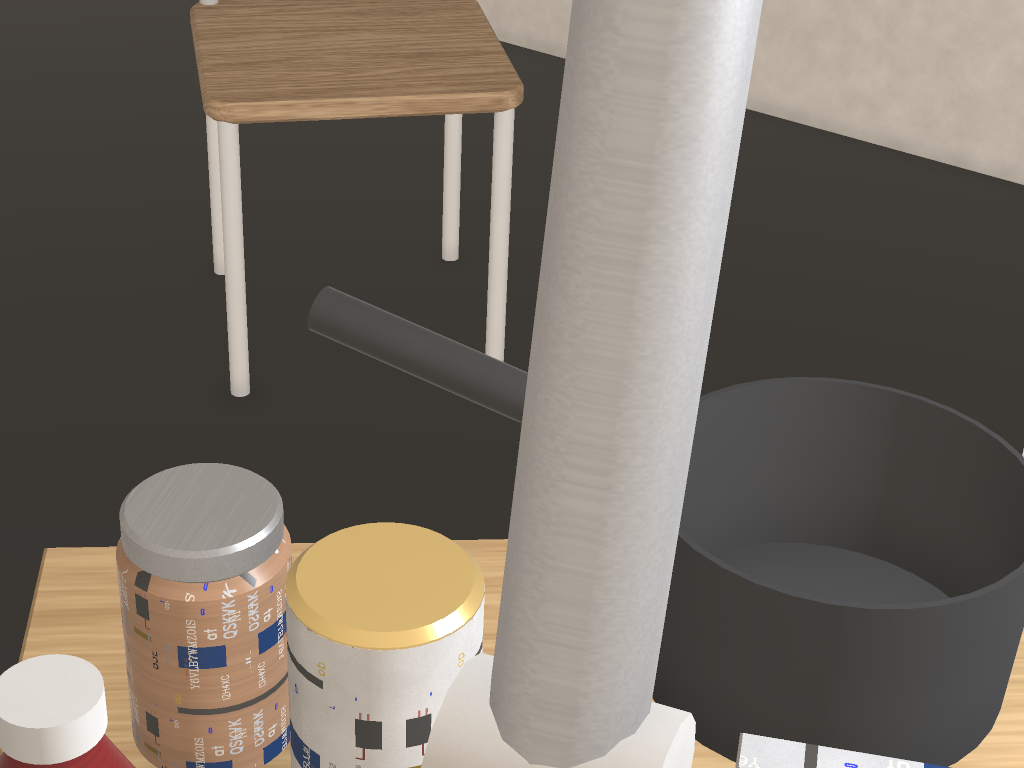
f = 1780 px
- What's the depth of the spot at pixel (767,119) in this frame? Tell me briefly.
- Approximately 356.7 centimetres.
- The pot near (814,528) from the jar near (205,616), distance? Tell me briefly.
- roughly 32.5 centimetres
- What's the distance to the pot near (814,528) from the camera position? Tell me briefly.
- Looks like 86.1 centimetres.
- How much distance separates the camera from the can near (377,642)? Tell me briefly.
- Close to 63.1 centimetres.
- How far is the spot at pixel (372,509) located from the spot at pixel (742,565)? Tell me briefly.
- roughly 156.2 centimetres
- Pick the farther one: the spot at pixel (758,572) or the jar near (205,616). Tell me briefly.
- The spot at pixel (758,572) is further.
